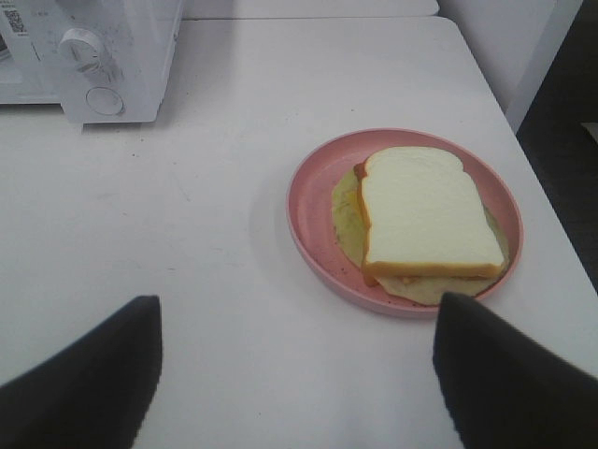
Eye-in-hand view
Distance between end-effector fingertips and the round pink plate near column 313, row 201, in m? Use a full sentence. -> The gap between the jaw tips and the round pink plate near column 313, row 201 is about 0.325 metres.
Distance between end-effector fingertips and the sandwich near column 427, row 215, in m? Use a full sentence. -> The gap between the jaw tips and the sandwich near column 427, row 215 is about 0.282 metres.
